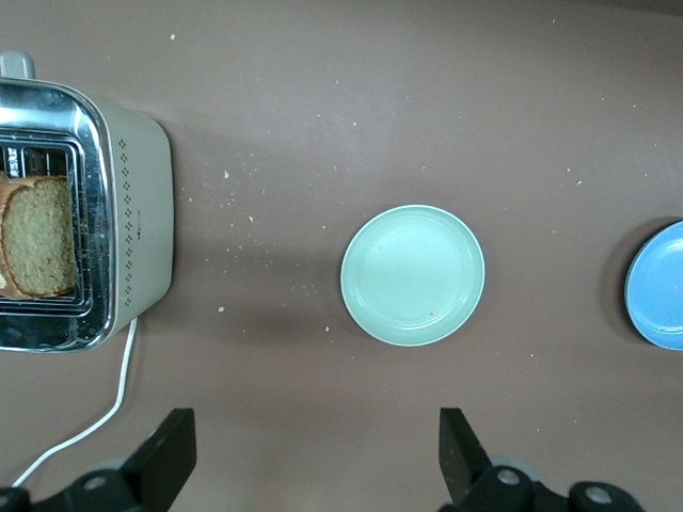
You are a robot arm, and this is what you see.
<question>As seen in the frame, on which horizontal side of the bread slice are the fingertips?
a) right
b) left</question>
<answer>a</answer>
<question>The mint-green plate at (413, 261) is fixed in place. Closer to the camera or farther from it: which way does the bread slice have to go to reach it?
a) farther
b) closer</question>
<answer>a</answer>
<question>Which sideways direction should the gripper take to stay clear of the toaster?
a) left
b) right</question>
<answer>b</answer>
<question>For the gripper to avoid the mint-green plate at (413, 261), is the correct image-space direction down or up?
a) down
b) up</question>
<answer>a</answer>
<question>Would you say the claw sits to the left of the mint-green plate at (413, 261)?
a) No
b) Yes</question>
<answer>b</answer>
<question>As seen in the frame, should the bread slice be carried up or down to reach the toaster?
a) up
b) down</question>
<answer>a</answer>
